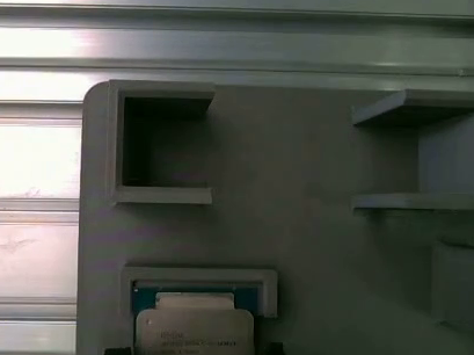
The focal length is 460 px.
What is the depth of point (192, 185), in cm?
18.1
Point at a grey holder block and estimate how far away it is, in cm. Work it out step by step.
Location: (458, 128)
Edge pixels: (428, 92), (428, 209)
Size in pixels = 209 − 92 = 117 px
True size ≈ 3.8 cm
Distance = focal length × true size ÷ size in pixels = 460 × 3.8 ÷ 117 = 14.9 cm
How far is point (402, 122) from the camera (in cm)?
17.2
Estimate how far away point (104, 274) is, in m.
0.18
